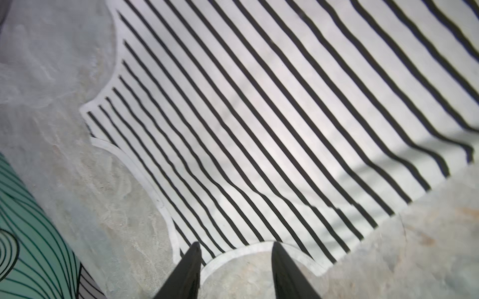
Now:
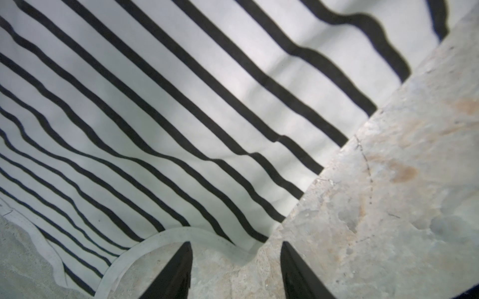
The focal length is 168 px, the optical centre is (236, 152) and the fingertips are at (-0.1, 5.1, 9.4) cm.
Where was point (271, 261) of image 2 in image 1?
[330, 281]
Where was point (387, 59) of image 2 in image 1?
[419, 181]
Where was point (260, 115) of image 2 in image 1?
[345, 189]
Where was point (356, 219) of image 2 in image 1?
[394, 263]
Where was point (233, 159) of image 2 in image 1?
[322, 208]
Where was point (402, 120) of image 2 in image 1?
[427, 210]
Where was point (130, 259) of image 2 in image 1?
[231, 256]
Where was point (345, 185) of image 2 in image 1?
[389, 239]
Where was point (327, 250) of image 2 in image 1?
[372, 281]
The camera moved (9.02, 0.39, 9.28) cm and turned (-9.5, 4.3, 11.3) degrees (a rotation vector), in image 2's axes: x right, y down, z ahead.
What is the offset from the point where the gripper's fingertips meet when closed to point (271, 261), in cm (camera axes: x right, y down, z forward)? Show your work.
Match in image 1: (330, 281)
Lens distortion: small
Corrected for the turn = (330, 281) rotated by (9.5, -4.3, -11.3) degrees = (324, 221)
Disparity in x = 324 - 271 = 53 px
Pixels from centre = 324 - 236 = 88 px
Depth = (focal length · move right - pixels from centre · move ahead) / disparity = (168 · 9.02 - 88 · 9.28) / 53 = (1515.36 - 816.64) / 53 = 698.72 / 53 = 13.2 cm
Right of the camera ≈ 2.8 cm
Down from the camera ≈ 7.9 cm
From the fingertips = (right, down, depth) - fingertips = (2.8, 7.9, 13.2) - (-0.1, 5.1, 9.4) = (2.9, 2.8, 3.8) cm
Would the fingertips close on that exact spot? no
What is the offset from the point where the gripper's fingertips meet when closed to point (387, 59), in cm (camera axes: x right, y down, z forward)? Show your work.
Match in image 1: (419, 181)
Lens distortion: small, but non-square pixels can throw off triangulation
Estimated depth ≈ 7.8 cm
Right of the camera ≈ 7.0 cm
Down from the camera ≈ -4.1 cm
From the fingertips = (right, down, depth) - fingertips = (7.0, -4.1, 7.8) - (-0.1, 5.1, 9.4) = (7.1, -9.2, -1.6) cm
Would the fingertips close on that exact spot? no
